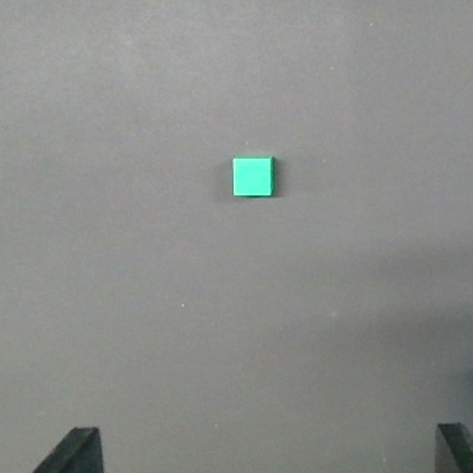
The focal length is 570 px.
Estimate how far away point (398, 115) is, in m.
0.558
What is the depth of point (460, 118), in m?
0.558
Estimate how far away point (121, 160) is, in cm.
57.0
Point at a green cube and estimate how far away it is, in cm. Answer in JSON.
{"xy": [251, 169], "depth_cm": 54.0}
